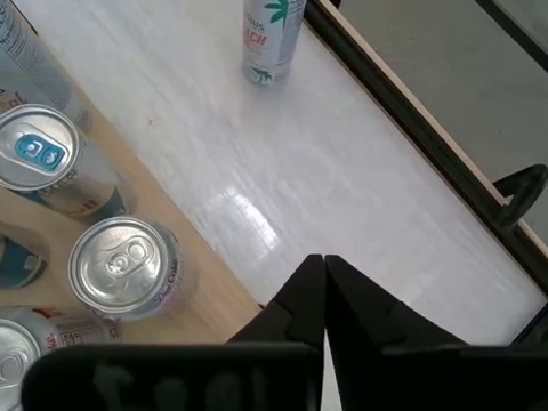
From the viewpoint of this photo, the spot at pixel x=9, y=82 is 25.0 centimetres away.
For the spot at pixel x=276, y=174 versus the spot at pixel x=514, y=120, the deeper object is the spot at pixel x=514, y=120.
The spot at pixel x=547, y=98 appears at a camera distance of 128.6 centimetres.
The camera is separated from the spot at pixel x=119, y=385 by 3.5 centimetres.
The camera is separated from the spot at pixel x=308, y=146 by 42.7 centimetres.
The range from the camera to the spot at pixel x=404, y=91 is 44.1 centimetres.
